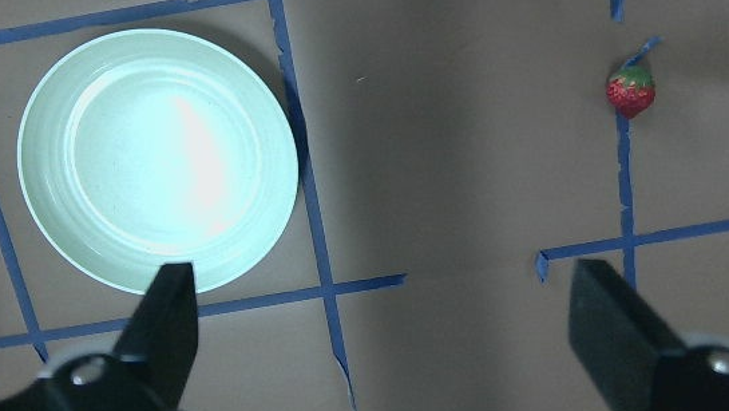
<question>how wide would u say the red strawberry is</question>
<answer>3.1 cm</answer>
